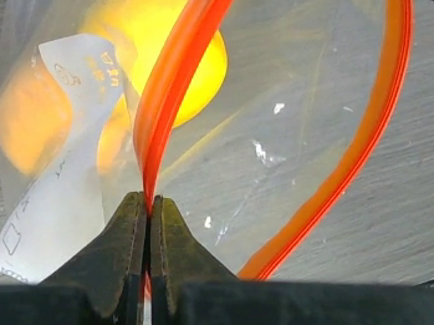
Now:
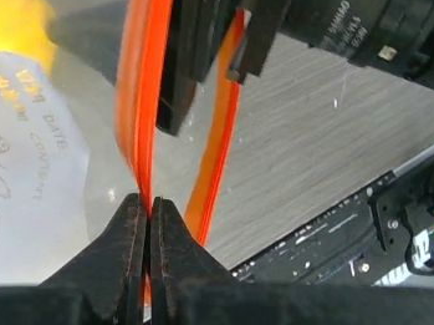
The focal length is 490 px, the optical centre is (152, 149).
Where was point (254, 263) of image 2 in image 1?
hidden
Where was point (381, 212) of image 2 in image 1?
out of view
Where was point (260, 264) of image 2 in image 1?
out of view
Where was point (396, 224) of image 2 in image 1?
out of view
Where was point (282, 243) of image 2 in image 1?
hidden
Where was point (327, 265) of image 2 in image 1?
out of view
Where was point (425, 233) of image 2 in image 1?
out of view
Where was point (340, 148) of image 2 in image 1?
out of view
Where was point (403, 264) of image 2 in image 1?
out of view
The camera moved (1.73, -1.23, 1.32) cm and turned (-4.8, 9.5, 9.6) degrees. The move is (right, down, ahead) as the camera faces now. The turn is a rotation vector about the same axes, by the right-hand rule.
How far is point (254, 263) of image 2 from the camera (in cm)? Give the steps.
In image 1: hidden, so can't triangulate
Estimated depth ≈ 44.7 cm
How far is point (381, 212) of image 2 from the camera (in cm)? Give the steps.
In image 1: out of view, so can't triangulate
Estimated depth ≈ 50.1 cm
